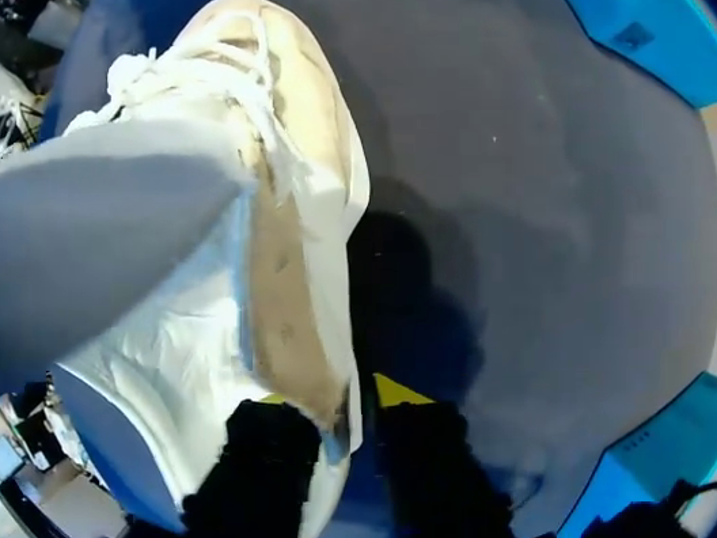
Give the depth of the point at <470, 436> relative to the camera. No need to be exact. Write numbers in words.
seventeen centimetres

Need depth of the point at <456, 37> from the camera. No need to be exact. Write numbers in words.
fourteen centimetres

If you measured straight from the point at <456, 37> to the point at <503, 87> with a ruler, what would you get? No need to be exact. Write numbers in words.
five centimetres

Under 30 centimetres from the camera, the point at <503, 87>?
yep

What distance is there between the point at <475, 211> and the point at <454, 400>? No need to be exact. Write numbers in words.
twelve centimetres

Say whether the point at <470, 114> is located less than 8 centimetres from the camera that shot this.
nope

